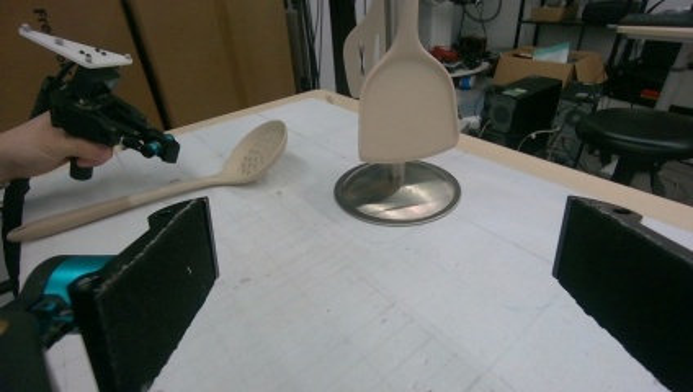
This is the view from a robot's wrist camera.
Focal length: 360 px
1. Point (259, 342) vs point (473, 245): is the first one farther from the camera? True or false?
false
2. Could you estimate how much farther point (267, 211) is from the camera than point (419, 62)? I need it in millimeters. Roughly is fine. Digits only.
98
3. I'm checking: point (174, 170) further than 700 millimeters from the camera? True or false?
false
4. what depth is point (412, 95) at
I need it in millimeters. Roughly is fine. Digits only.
316
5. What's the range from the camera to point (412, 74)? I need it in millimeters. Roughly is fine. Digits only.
310
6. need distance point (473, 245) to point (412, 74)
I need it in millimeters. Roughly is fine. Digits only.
166
